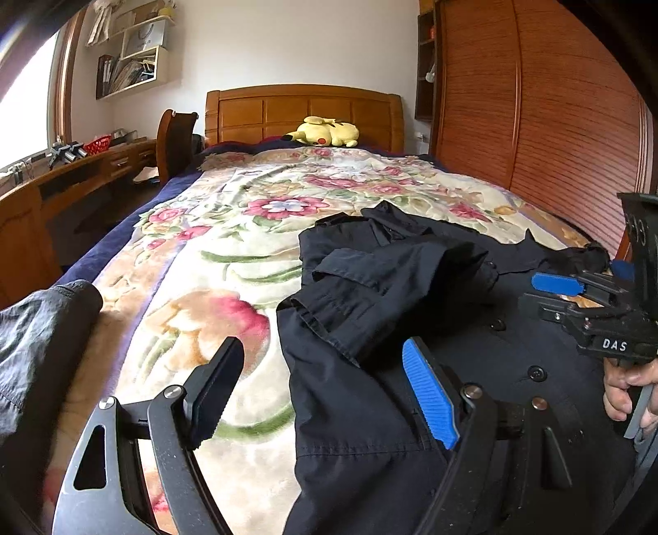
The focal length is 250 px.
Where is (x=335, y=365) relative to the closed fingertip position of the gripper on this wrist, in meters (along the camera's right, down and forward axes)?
(0.011, 0.040, 0.075)

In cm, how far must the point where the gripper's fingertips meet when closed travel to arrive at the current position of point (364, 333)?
7.9

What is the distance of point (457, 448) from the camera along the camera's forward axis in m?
0.049

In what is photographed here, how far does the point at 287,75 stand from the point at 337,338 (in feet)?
6.166

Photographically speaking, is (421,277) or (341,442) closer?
(341,442)

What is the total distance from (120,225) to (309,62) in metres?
1.669

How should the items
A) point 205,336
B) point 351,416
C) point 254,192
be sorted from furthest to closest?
point 254,192, point 205,336, point 351,416

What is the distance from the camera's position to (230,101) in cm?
134.0

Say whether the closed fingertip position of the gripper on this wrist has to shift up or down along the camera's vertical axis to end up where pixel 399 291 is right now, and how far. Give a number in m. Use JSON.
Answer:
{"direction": "up", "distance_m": 0.022}

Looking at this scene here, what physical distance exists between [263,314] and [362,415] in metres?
0.159

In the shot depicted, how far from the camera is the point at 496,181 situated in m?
0.993

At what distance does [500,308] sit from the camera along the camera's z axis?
284 mm

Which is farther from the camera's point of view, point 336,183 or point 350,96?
point 350,96

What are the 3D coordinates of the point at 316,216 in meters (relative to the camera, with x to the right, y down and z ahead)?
(-0.013, -0.129, 0.539)

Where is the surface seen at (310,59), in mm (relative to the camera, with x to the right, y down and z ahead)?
(-83, -1540, 1319)

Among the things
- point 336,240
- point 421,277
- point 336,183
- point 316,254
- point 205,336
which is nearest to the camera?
point 421,277

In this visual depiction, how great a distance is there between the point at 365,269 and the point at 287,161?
1.145 m

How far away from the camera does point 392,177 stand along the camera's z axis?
1014mm

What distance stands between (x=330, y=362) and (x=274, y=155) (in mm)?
1300

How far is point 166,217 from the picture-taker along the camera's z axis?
0.556 meters

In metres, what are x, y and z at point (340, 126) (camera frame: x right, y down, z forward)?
(0.113, -0.946, 1.406)

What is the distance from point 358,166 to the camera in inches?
48.53

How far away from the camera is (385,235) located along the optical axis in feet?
1.375

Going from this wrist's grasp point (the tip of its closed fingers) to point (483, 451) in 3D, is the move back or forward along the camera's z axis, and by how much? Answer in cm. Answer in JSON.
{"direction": "back", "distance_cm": 8.7}

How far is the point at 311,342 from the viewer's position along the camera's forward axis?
0.748 feet

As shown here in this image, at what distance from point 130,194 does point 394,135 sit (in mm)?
1797

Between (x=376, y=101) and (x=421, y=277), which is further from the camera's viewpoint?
(x=376, y=101)
